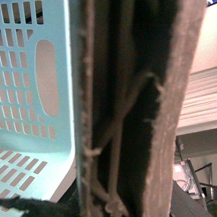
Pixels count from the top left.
Q: Measure the surface at (3, 91) to the basket wall located at (16, 81), straight line. Tell me briefly.
A: Just about 3.0 cm.
Q: What's the distance to the basket wall located at (16, 81) from the camera position? Tell me briefly.
A: Close to 25.0 cm.
Q: Estimate the distance from the camera to the surface at (29, 73). Tell me briefly.
A: Close to 23.9 cm.
Q: the depth at the surface at (55, 180)? Tell me briefly.
A: Approximately 23.1 cm.
